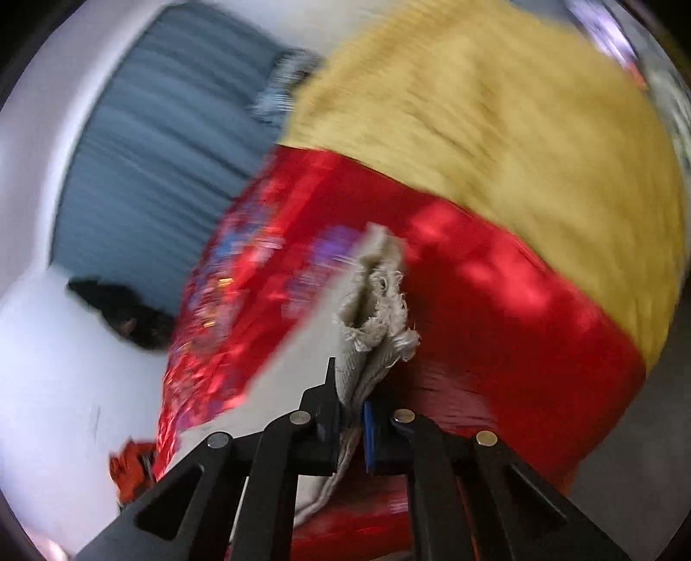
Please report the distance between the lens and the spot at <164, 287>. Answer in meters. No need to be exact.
2.25 meters.
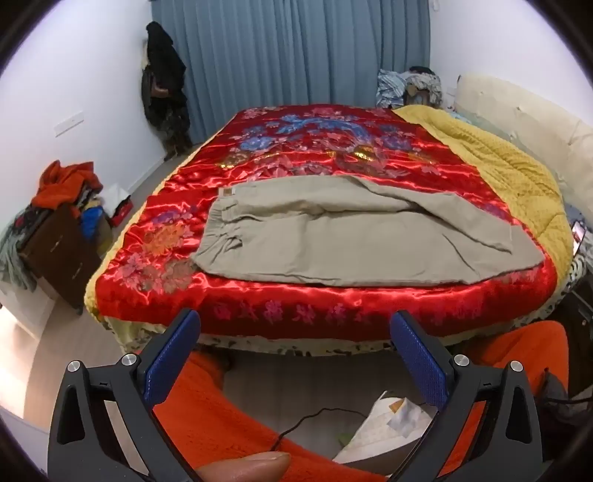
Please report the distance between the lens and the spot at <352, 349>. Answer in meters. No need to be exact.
0.43 meters.
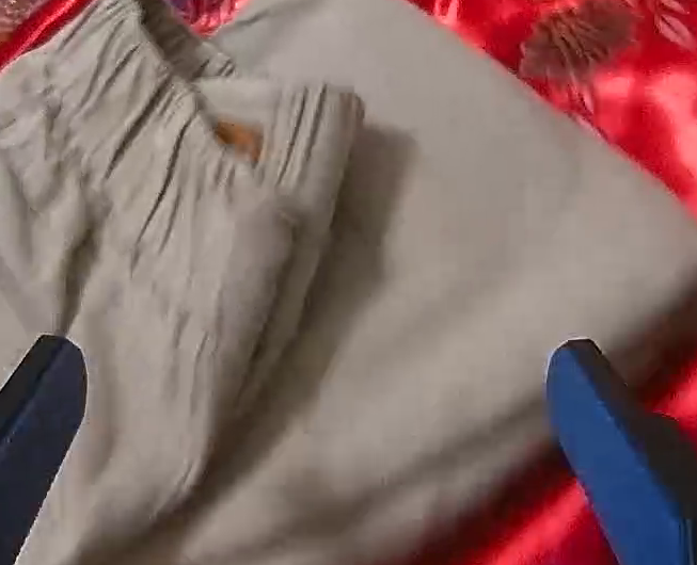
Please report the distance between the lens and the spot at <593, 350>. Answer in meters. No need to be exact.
0.11 meters.
